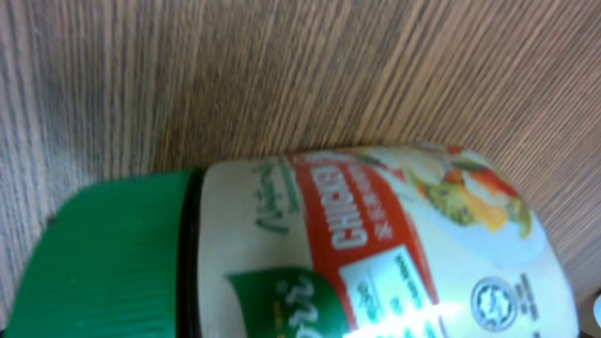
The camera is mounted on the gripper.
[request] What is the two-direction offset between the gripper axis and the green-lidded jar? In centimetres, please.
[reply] 1.5 centimeters to the right; 3.2 centimeters up
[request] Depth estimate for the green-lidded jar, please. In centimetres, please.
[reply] 6.1 centimeters
